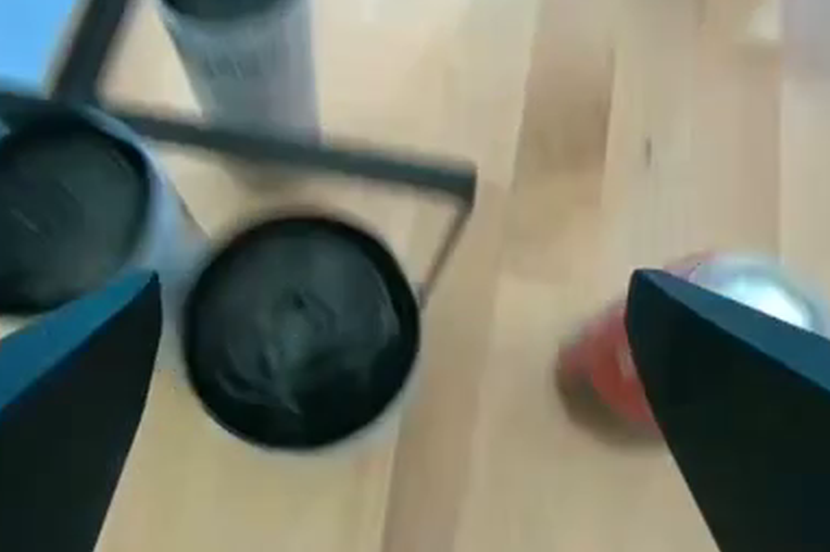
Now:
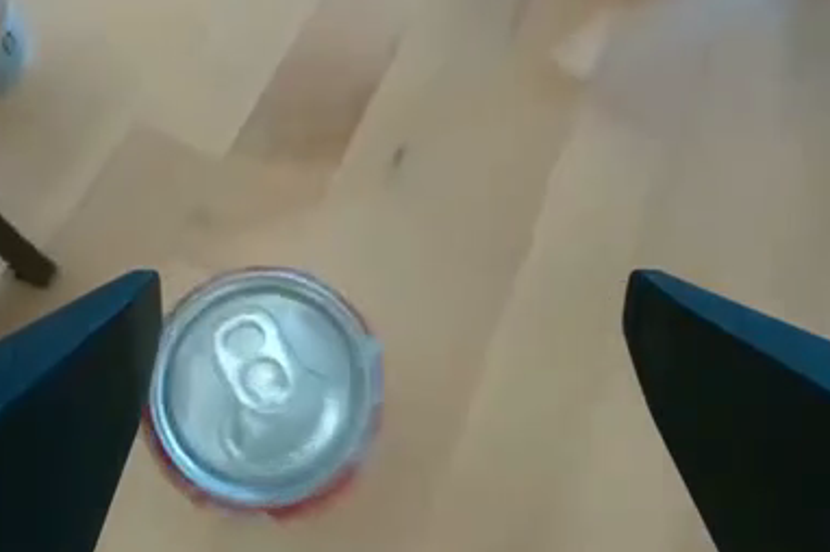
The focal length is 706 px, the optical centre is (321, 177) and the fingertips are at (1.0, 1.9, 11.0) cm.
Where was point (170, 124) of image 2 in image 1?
[457, 162]
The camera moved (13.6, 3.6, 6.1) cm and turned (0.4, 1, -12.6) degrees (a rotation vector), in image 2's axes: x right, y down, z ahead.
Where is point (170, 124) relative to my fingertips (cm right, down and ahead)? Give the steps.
Same point in image 1: (457, 162)
Lens distortion: small
With the camera's turn undone = (457, 162) rotated by (-0.4, -1, 12.6) degrees = (444, 196)
Disparity in x = 444 − 170 = 274 px
Pixels from centre = 444 − 321 = 123 px
Depth = (focal length × move right − pixels from centre × move ahead) ÷ disparity = (706 × 13.6 − 123 × 6.1) ÷ 274 = (9601.6 − 750.3) ÷ 274 = 8851.3 ÷ 274 = 32.3 cm
Right of the camera = (x − centre x) × depth ÷ focal length = (170 − 321) × 32.3 ÷ 706 = -6.9 cm
Down from the camera = (y − centre y) × depth ÷ focal length = (124 − 177) × 32.3 ÷ 706 = -2.4 cm
From the fingertips = (right, down, depth) − fingertips = (-6.9, -2.4, 32.3) − (1.0, 1.9, 11.0) = (-7.9, -4.3, 21.3) cm
Between the fingers? no
